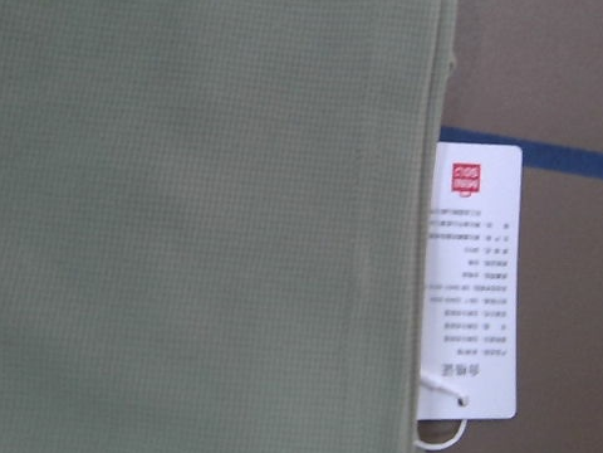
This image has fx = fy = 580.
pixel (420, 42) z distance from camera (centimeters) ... 19.6
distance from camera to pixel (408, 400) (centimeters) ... 19.3
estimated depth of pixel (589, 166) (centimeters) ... 21.4
